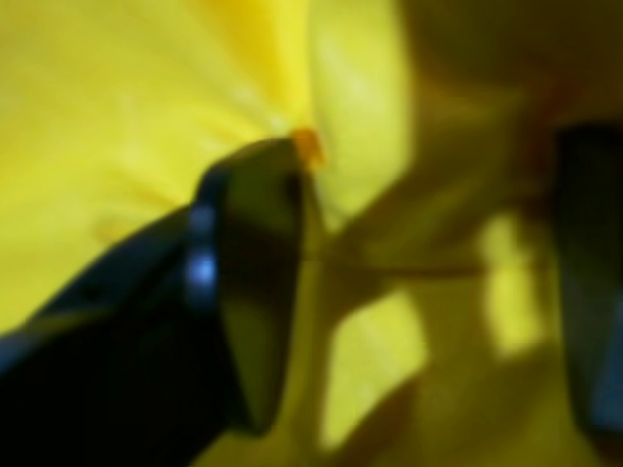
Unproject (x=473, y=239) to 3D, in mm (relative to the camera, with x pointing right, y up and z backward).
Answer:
(25, -1, -102)

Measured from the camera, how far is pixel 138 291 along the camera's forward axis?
0.086m

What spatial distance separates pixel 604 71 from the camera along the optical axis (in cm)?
9.2

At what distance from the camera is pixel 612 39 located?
9.1 cm

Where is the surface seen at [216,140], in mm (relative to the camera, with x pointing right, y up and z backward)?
(-15, 16, -126)

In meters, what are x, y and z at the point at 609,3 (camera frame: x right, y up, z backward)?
(0.041, 0.032, -0.090)

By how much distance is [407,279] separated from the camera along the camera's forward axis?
107 millimetres

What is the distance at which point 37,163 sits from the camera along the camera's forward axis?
0.144 metres

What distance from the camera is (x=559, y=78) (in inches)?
3.72

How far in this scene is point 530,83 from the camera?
95 millimetres

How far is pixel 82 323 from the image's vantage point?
3.08 inches

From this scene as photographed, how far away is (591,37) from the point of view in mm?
92
